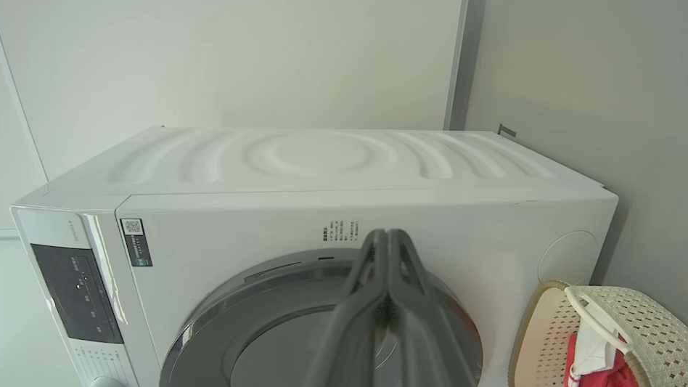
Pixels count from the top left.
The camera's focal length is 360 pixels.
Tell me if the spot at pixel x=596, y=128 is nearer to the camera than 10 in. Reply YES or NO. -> NO
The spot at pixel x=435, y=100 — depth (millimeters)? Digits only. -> 1050
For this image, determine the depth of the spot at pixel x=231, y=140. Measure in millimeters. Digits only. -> 754
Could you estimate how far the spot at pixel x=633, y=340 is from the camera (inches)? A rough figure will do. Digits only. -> 15
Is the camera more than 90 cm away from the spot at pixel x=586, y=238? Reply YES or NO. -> NO
